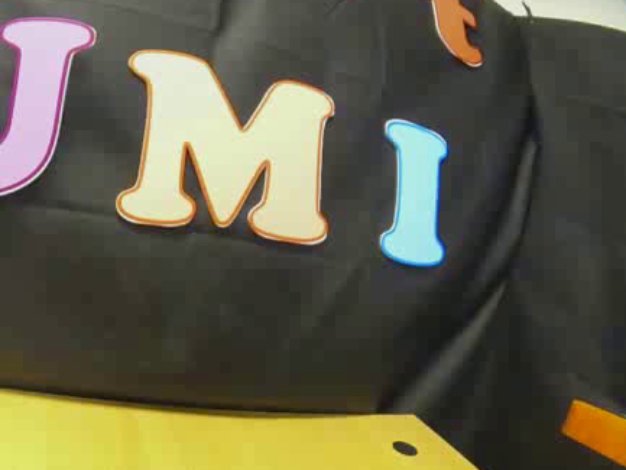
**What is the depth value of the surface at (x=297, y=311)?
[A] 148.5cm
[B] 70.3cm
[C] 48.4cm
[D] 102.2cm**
[B] 70.3cm

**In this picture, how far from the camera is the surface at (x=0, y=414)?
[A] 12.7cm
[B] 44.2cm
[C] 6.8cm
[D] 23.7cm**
[B] 44.2cm

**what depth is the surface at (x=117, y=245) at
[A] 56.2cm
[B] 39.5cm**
[A] 56.2cm

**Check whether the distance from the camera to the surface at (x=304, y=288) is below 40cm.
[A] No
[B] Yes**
[A] No

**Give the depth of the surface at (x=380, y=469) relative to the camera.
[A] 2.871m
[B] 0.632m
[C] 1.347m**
[B] 0.632m

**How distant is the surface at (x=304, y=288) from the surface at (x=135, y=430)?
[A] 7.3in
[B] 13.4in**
[B] 13.4in

